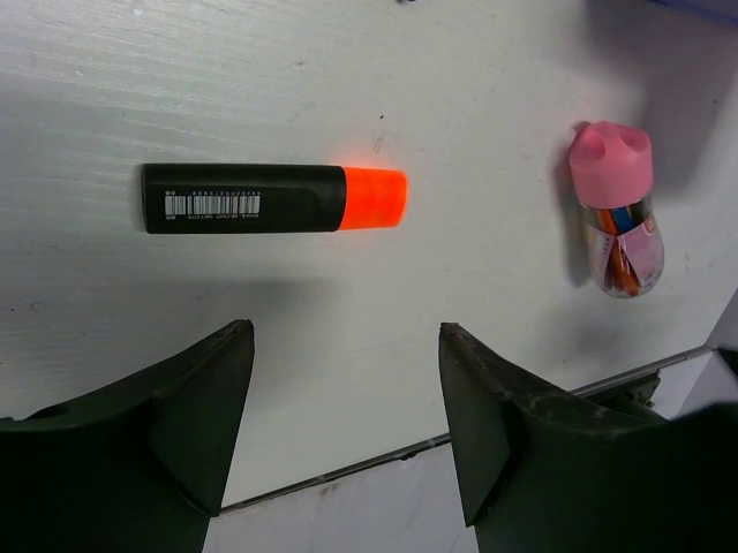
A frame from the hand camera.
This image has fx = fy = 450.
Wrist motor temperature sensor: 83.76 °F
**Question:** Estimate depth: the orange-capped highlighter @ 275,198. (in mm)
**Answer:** 167

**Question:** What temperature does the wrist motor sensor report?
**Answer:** 83.76 °F

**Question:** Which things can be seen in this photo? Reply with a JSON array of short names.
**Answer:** ["highlighter", "clear container with pink lid", "white tabletop", "gripper fingers"]

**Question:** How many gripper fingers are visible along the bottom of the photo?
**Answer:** There are two gripper fingers visible.

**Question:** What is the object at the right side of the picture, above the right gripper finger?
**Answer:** It is a small clear container with a pink lid and thin colourful sticks inside.

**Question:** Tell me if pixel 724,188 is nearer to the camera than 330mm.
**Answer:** No.

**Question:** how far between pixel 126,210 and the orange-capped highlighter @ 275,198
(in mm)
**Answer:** 51

